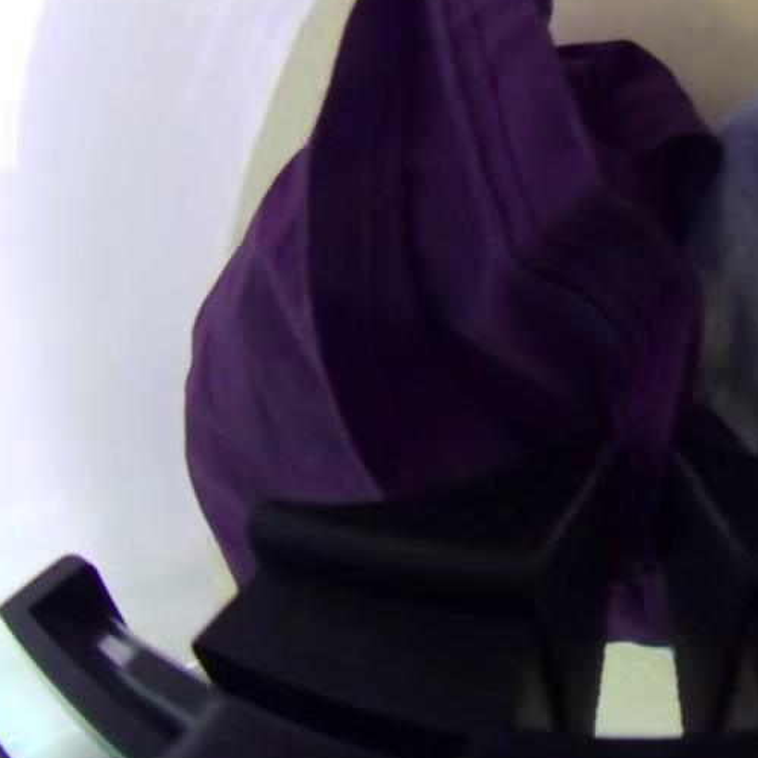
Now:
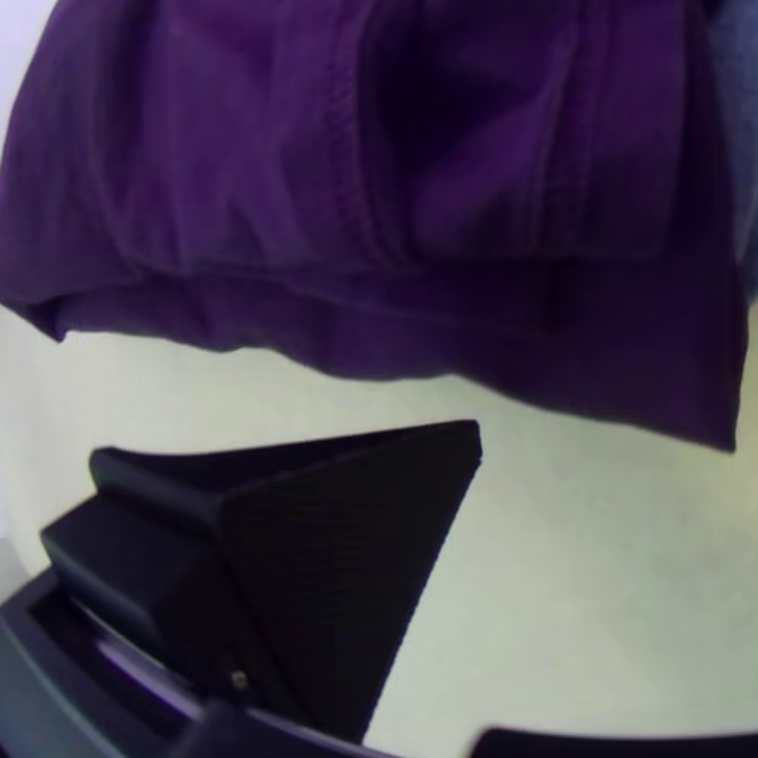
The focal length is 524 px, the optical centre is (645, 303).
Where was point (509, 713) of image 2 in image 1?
out of view
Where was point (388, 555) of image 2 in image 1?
on the gripper
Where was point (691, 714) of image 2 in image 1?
out of view
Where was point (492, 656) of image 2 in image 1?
out of view
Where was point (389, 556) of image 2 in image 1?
on the gripper
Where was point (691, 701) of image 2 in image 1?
out of view
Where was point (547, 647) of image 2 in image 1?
out of view
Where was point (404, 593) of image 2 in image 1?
on the gripper
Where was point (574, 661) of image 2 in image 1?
out of view
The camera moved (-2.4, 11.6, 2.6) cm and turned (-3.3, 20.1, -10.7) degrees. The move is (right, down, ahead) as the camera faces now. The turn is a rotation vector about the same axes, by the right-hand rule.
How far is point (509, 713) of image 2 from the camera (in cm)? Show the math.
In image 1: out of view, so can't triangulate
Depth ≈ 18.0 cm
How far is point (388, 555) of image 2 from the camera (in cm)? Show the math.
In image 1: it moves with the camera, so can't triangulate
Depth ≈ 6.8 cm
